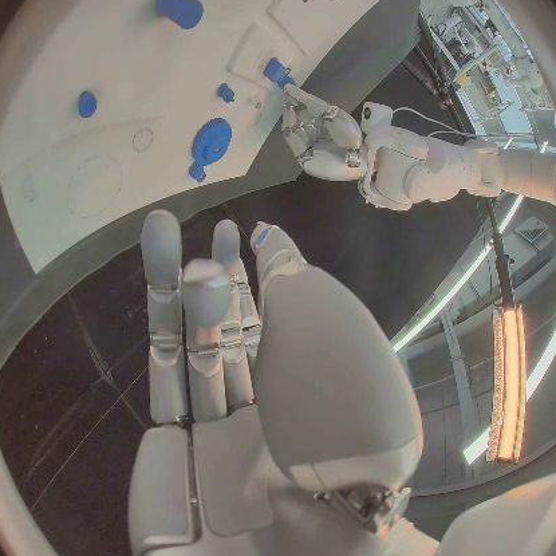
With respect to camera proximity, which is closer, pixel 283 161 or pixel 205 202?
pixel 205 202

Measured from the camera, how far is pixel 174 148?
185mm

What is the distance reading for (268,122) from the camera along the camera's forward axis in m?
0.295

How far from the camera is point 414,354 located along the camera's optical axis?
6.718 ft

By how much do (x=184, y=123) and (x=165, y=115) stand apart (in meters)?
0.031

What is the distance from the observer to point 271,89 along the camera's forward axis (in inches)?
8.70

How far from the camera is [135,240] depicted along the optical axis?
241 millimetres

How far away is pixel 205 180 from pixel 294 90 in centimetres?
18.8

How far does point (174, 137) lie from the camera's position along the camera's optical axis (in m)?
0.173

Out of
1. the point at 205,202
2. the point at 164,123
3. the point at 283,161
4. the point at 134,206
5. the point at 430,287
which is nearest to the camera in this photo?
the point at 164,123

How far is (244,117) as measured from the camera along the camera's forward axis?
0.239m

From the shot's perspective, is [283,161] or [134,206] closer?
[134,206]

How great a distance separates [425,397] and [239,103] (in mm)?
2851

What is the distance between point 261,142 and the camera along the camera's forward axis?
33.8 cm

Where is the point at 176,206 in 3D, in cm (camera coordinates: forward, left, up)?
(27.9, 17.6, 10.0)

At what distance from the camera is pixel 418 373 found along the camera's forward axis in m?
1.896

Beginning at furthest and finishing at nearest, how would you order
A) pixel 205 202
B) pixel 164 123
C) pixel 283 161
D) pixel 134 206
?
pixel 283 161
pixel 205 202
pixel 134 206
pixel 164 123

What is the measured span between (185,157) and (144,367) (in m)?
0.659

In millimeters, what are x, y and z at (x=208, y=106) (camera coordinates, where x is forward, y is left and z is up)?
(175, 85, 167)

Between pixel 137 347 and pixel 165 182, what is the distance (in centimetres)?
60.7

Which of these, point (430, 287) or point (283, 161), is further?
point (430, 287)

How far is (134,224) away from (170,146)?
4.28 inches

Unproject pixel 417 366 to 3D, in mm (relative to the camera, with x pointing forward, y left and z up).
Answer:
(1951, -1959, -975)
